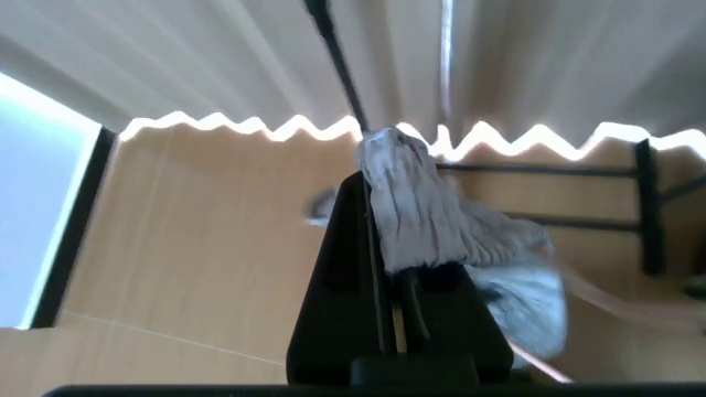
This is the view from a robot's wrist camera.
camera distance: the surface at <688, 84> less than the surface at <609, 131>?

Yes.

What is the distance between the camera and the surface at <190, 102>? Give it in m.

1.25 m.

Measure the straight-line distance from the surface at <255, 182> to the surface at <65, 115>. Give it in m.

0.79 m.

Determine the distance from the surface at <115, 321> to the surface at <688, 84>. Give it in m.

1.90 m.

How far off is the surface at <136, 341> from whoever took this picture? Give it in m.

1.34 m.

